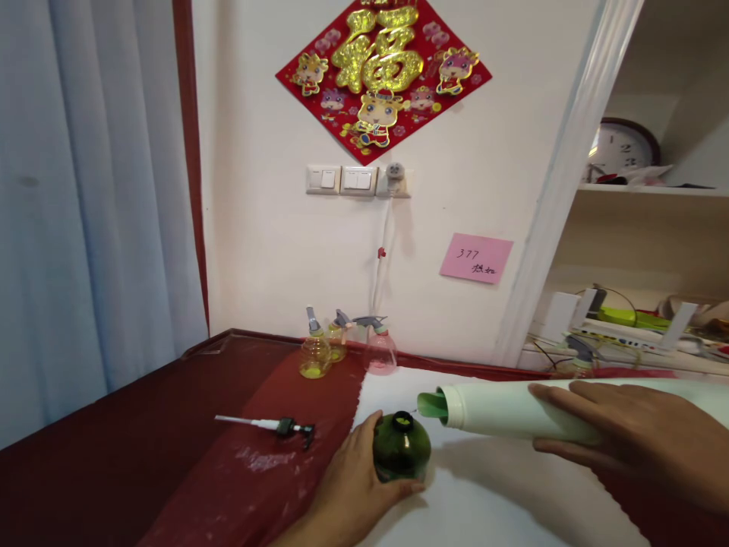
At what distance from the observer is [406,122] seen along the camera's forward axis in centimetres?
51.3

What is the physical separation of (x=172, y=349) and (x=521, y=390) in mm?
711

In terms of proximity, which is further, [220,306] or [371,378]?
[220,306]

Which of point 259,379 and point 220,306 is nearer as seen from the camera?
point 259,379

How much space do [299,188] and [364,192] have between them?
0.532 ft

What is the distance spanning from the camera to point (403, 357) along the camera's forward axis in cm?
65.1

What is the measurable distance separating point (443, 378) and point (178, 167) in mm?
847

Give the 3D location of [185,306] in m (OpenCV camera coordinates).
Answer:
(-0.433, 0.107, 0.585)

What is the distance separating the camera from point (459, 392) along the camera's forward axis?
290 millimetres

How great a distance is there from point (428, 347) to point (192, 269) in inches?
25.99

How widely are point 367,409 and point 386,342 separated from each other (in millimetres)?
180

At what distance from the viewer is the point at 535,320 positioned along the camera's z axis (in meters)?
0.666

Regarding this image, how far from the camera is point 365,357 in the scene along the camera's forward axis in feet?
1.950

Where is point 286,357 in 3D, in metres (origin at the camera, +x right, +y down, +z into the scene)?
(-0.200, 0.287, 0.617)

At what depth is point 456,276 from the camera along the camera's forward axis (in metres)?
0.593

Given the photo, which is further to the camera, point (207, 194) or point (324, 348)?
point (207, 194)

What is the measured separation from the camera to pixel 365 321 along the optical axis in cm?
57.6

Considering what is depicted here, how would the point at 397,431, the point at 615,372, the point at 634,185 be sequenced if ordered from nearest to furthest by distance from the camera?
the point at 397,431 < the point at 634,185 < the point at 615,372

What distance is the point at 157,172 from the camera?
0.453 meters

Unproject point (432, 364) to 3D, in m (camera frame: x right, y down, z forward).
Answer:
(0.181, 0.316, 0.627)

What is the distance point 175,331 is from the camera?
0.576 metres

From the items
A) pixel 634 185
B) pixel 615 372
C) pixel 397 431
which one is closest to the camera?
pixel 397 431

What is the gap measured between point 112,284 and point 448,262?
682 mm
